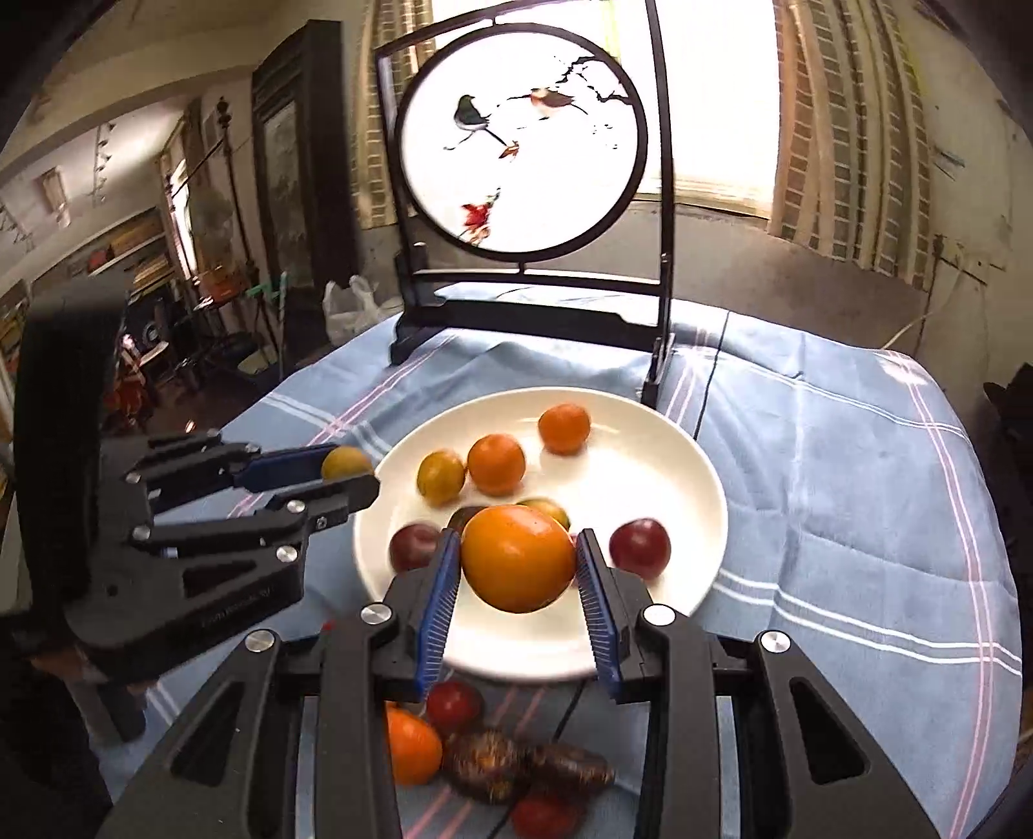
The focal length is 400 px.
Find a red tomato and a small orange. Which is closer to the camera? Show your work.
Red tomato: at (453, 703), depth ≈ 16.7 cm
Small orange: at (496, 464), depth ≈ 28.5 cm
Compare the depths: 16.7 < 28.5
Answer: red tomato
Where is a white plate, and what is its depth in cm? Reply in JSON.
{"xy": [640, 467], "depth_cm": 30.7}
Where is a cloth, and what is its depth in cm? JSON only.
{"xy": [840, 458], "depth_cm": 29.2}
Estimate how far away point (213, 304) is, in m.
2.14
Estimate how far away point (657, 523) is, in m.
0.22
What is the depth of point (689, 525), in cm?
25.0
